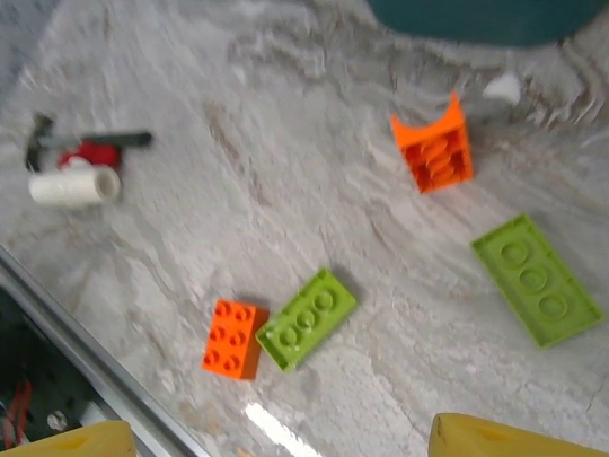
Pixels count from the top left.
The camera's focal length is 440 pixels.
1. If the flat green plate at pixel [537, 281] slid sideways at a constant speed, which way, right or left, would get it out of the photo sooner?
right
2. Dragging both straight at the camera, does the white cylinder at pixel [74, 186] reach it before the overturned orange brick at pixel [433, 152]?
no
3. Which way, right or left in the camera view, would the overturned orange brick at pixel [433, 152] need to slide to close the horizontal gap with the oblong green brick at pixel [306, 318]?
left
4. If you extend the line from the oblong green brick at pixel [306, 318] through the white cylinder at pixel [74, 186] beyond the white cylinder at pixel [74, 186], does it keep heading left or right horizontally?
left
